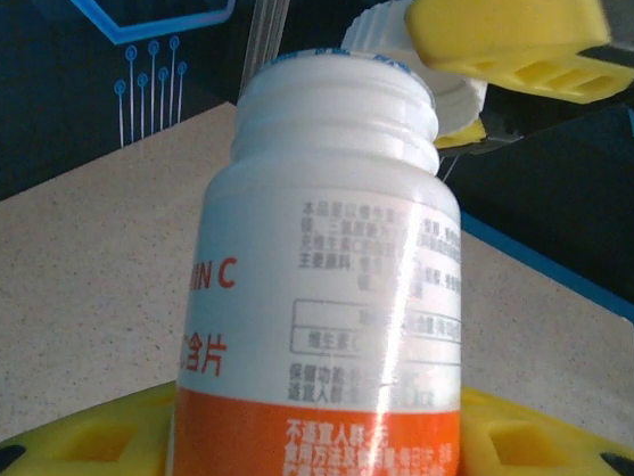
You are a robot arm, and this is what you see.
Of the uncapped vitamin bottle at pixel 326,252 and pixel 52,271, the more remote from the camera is pixel 52,271.
